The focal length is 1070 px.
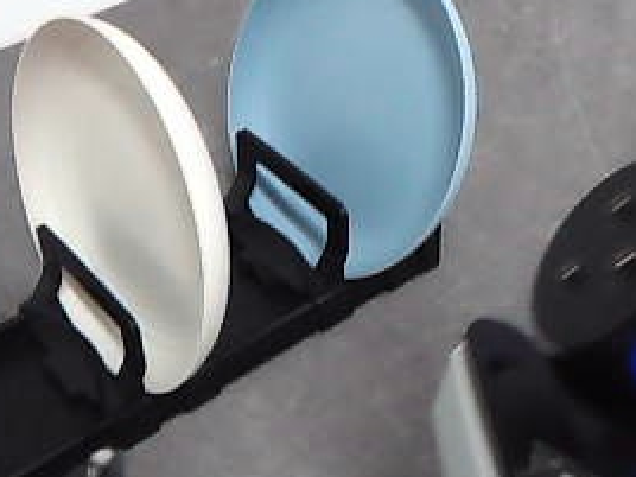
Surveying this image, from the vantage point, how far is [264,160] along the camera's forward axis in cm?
66.2

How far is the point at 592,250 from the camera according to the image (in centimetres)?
29.4

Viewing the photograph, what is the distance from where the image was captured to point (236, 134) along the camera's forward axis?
68.0 cm

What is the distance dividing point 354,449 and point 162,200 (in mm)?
169

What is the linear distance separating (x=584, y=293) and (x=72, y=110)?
15.29 inches

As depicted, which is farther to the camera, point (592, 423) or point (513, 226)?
point (513, 226)

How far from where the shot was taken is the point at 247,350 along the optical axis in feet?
2.02

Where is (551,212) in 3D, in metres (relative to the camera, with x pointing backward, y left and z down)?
(-0.718, -0.156, -0.017)

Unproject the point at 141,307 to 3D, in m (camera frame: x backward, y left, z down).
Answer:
(-0.597, 0.098, 0.038)

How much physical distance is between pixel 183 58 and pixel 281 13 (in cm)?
21.8

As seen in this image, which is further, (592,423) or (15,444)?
(15,444)

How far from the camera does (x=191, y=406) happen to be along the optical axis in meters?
0.61

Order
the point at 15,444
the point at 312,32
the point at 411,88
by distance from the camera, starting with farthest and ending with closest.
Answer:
the point at 312,32, the point at 411,88, the point at 15,444

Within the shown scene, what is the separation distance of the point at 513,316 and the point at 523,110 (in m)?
0.21

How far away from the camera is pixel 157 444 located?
59.0 cm

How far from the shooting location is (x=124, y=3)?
957mm

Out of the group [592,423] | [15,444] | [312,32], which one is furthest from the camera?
[312,32]

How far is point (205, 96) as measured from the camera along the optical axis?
842 mm

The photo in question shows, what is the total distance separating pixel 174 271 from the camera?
0.57 metres

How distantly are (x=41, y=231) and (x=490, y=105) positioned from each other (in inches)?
14.24

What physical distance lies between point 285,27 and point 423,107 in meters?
0.12

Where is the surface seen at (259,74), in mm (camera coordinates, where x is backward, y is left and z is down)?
(-702, 38, -106)

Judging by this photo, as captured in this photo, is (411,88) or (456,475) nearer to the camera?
(456,475)
